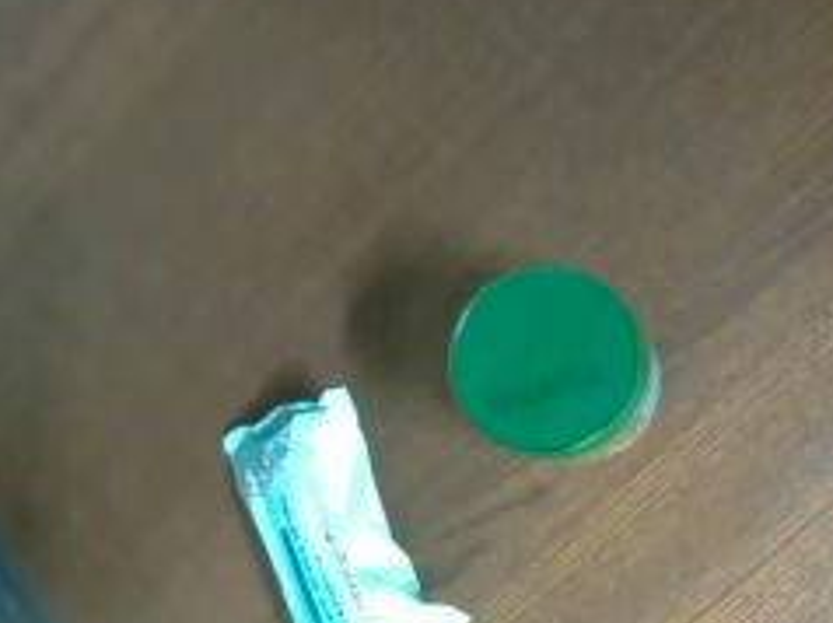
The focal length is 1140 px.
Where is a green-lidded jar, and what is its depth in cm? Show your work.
Pixel: (551, 362)
Opposite edges: (449, 362), (656, 362)
Span in the image = 656 − 449 = 207 px
Physical span ≈ 7.0 cm
Distance from the camera = focal length × physical span / span in the image = 1140 × 7.0 / 207 = 38.6 cm
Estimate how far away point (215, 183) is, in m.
0.540
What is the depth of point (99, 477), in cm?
54.1
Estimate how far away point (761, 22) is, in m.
0.461
